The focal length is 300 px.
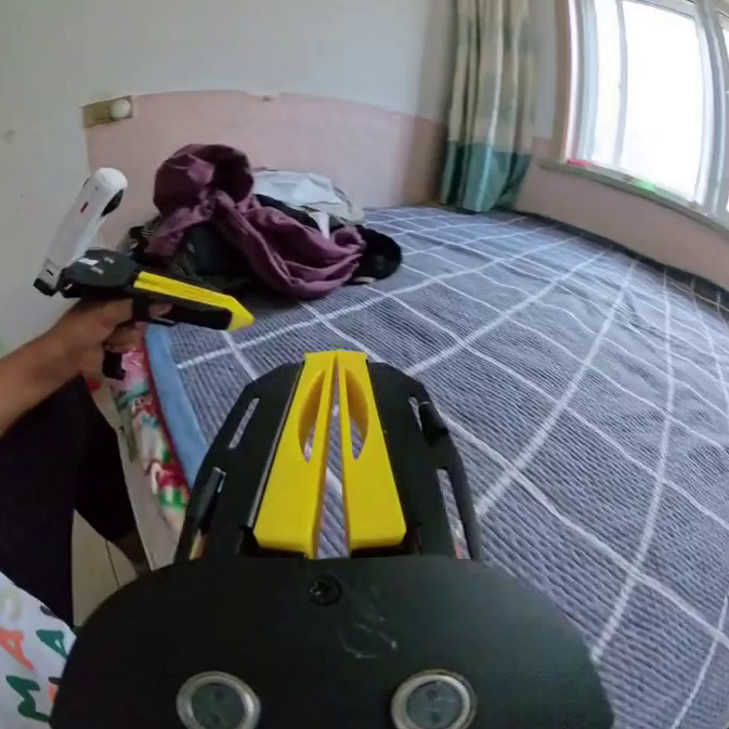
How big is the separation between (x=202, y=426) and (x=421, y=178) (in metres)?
1.899

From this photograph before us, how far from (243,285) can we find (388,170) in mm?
1374

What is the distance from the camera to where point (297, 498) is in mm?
67

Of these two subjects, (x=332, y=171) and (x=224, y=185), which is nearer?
(x=224, y=185)

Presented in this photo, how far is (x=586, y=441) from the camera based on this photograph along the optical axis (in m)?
0.343

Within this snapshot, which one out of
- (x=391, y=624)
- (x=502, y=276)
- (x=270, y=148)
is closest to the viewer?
(x=391, y=624)

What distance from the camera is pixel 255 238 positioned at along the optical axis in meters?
0.501

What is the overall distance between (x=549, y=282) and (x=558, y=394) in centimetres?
51.5

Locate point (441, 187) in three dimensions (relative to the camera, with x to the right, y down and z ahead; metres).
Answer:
(0.490, -1.080, 1.673)

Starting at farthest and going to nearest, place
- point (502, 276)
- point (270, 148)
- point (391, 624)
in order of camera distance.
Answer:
point (270, 148)
point (502, 276)
point (391, 624)

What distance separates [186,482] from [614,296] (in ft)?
3.777

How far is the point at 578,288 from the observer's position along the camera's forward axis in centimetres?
77.5

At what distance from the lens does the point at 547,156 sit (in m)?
1.373

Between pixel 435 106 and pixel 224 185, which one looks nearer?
pixel 224 185

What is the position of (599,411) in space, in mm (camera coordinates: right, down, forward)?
(361, 72, 388)

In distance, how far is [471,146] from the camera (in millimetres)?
1441

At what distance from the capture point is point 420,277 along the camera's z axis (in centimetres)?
70.3

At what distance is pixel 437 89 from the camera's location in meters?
1.388

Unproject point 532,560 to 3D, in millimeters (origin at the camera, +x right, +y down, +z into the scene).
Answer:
(158, 179, 226)

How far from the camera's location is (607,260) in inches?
43.50

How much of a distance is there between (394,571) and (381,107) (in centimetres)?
186.4

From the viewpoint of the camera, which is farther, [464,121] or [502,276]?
[464,121]

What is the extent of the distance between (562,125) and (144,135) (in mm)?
2073
